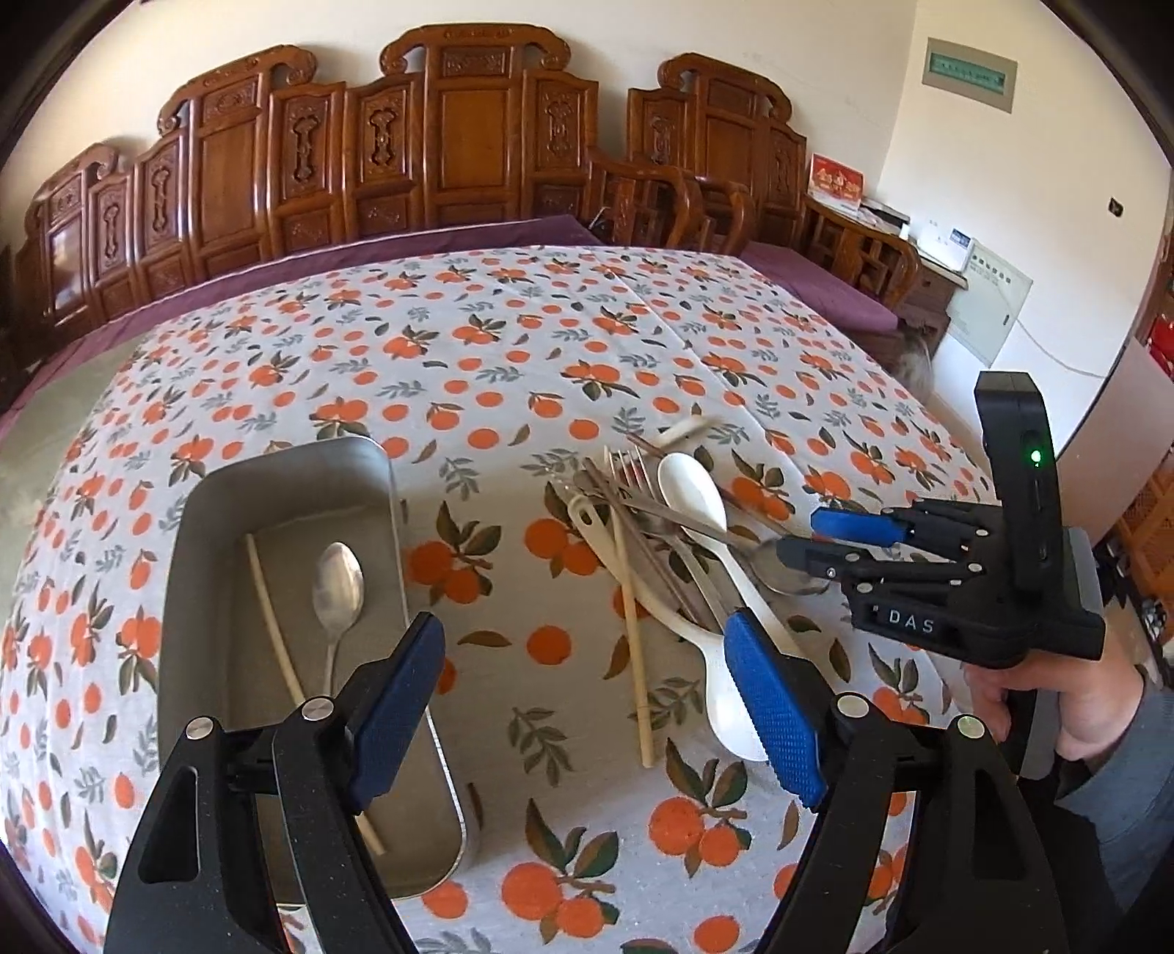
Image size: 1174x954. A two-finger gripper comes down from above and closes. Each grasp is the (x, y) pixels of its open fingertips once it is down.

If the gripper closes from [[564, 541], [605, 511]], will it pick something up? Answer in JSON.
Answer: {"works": true}

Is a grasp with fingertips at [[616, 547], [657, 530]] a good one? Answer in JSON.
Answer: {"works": false, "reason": "misses"}

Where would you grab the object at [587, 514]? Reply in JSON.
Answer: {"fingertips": [[564, 536], [609, 520]]}

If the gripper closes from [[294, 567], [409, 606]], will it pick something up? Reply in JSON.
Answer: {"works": true}

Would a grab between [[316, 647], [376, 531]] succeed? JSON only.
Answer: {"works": false, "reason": "slips"}

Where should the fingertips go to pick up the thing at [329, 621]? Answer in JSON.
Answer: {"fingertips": [[305, 583], [384, 608]]}

